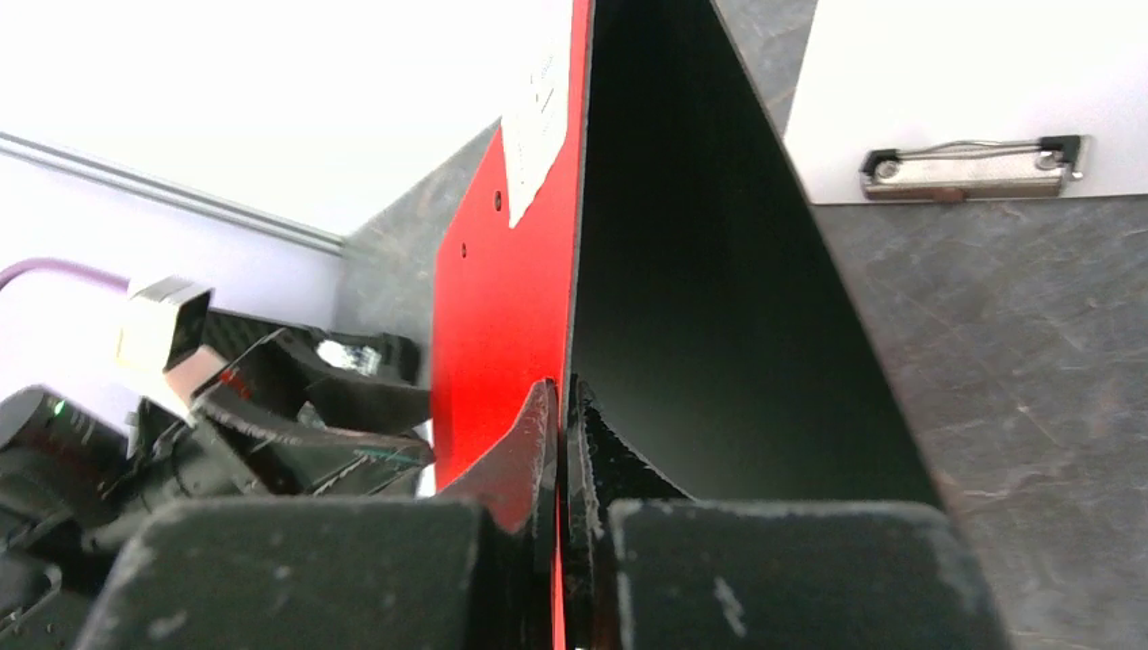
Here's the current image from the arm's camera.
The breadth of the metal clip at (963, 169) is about 30 mm.
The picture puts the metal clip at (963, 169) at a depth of 294 mm.
